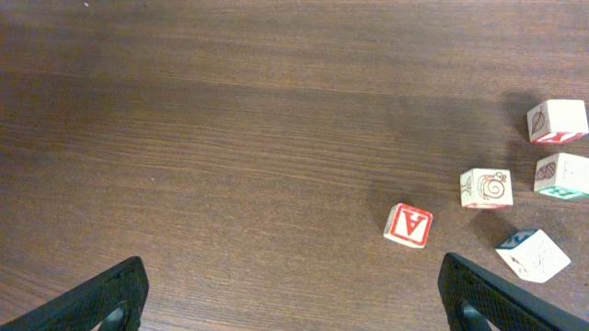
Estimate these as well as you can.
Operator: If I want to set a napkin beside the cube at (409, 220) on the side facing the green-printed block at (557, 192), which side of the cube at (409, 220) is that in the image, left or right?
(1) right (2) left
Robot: (1)
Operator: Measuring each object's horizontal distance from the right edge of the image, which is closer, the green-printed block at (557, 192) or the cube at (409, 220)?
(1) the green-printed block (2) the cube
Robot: (1)
